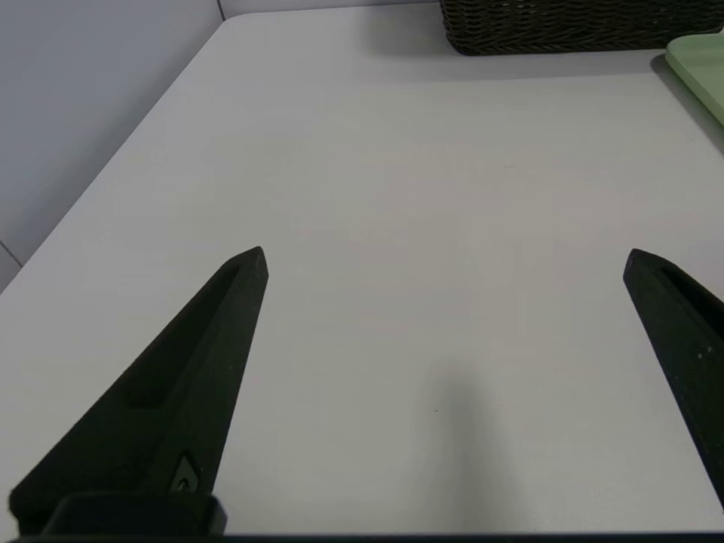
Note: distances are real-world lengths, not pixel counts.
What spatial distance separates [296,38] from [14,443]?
1.434 ft

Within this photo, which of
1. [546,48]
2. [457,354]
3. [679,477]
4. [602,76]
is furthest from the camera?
[546,48]

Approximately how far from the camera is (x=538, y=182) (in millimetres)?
289

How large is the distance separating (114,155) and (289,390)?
0.260m

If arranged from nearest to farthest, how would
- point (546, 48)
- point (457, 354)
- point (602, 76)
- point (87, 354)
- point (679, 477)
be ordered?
point (679, 477)
point (457, 354)
point (87, 354)
point (602, 76)
point (546, 48)

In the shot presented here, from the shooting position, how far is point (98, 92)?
384 mm

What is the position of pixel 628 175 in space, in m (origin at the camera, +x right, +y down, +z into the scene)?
(0.163, -0.059, 0.283)

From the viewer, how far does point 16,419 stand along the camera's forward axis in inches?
8.64

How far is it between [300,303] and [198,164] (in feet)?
0.535

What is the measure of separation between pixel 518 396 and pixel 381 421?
0.056 meters

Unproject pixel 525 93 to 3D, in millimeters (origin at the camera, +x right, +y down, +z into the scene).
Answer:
(128, -139, 369)

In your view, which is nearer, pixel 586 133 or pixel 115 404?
pixel 115 404

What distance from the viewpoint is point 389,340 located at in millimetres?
221

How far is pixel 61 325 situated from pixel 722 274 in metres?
0.328

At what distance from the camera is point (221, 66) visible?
1.564ft

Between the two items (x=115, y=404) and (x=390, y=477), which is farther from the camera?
(x=390, y=477)

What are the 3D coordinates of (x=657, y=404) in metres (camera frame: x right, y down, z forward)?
(0.116, 0.052, 0.180)

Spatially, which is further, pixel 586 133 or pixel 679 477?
pixel 586 133

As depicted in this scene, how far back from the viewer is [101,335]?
9.75 inches

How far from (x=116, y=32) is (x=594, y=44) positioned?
396 mm

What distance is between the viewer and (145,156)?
369 mm

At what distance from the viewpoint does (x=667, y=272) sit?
0.099 metres

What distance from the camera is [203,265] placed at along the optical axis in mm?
275
